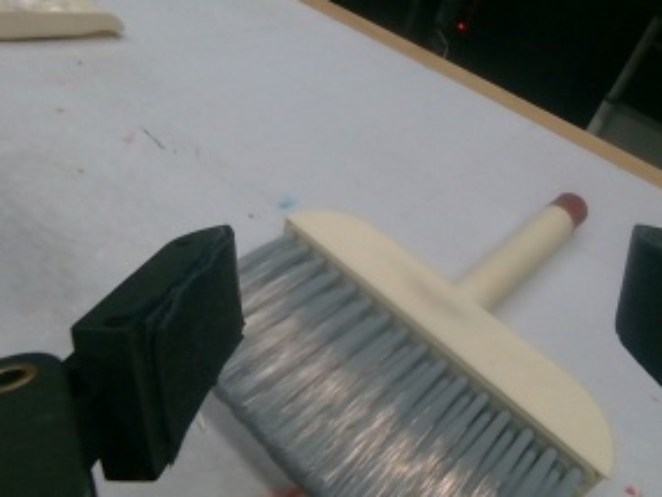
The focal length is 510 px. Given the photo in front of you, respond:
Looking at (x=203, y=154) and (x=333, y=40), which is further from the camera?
(x=333, y=40)

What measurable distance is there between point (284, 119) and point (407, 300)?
0.608 ft

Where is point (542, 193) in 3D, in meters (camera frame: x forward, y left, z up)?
(0.338, -0.148, 0.038)

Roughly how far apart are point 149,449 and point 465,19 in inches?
85.10

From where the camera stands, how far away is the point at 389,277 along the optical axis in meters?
0.21

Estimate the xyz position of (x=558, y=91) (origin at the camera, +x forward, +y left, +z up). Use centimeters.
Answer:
(166.2, -79.0, 54.6)

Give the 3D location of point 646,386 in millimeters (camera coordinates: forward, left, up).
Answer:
(223, -149, -66)

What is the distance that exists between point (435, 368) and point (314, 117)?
21.9 cm

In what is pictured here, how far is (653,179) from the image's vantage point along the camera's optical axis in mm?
433

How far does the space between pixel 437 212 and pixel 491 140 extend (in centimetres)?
12.7

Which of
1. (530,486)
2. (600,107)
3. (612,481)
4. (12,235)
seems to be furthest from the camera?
(600,107)

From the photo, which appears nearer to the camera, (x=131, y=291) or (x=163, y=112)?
(x=131, y=291)

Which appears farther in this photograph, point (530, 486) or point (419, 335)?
point (419, 335)

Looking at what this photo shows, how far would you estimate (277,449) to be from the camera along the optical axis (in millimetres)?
161

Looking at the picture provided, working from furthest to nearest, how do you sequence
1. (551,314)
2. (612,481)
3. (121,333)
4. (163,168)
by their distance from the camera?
(163,168) > (551,314) > (612,481) > (121,333)

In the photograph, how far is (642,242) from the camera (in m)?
0.08

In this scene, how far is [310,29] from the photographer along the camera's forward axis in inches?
19.17

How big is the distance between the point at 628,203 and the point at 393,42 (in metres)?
0.33

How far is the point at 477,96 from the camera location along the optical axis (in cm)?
44.8

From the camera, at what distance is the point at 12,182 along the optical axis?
0.25 meters

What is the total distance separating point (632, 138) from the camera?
149.1cm

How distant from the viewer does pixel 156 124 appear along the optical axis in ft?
1.00

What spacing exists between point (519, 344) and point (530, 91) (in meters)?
1.81
